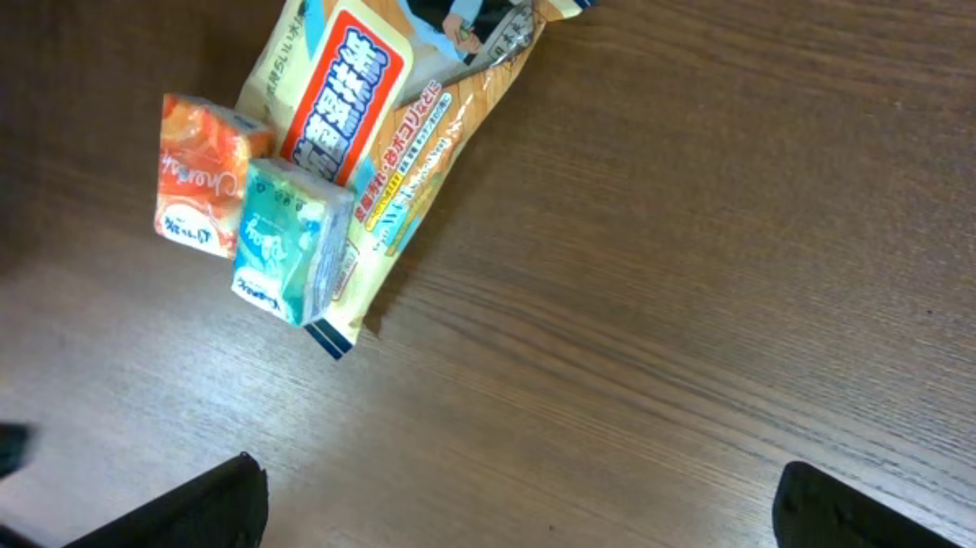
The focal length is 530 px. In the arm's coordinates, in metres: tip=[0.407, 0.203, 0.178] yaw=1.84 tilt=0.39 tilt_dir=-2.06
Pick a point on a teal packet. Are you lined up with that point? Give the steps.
Teal packet: at (296, 205)
Going straight down, the gripper lands at: (623, 305)
Offset right in the picture: about -0.147 m
Offset up in the picture: about 0.049 m
Picture right, in the arm's axes = (cos(yaw), sin(yaw)) = (cos(1.84), sin(1.84)) = (-0.266, 0.964)
Picture up, in the arm's axes = (-sin(yaw), cos(yaw)) = (-0.964, -0.266)
Move = offset right * picture right + offset up * picture up = -0.147 * (-0.266, 0.964) + 0.049 * (-0.964, -0.266) = (-0.008, -0.155) m
New position = tip + move = (0.407, 0.203) + (-0.008, -0.155) = (0.399, 0.048) m
Length of the move = sqrt((-0.008)^2 + (-0.155)^2) = 0.155 m
Lined up (within 0.02 m)? 0.155 >= 0.02, so no
